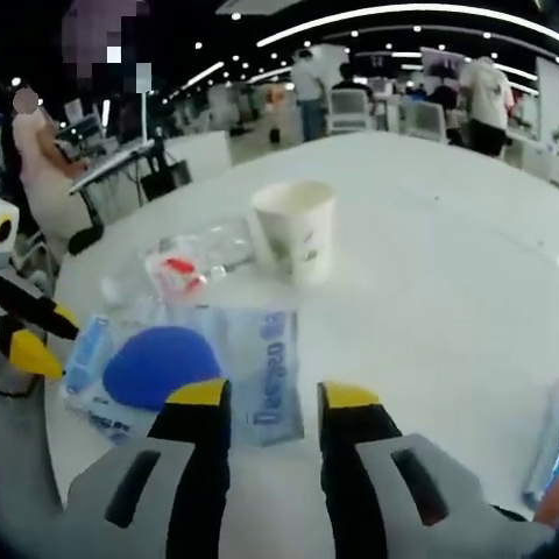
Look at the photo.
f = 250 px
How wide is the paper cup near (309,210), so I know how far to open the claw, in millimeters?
Around 56 millimeters.
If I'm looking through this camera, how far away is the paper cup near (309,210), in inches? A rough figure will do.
Around 7 inches.
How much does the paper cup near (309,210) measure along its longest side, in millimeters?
Around 93 millimeters.
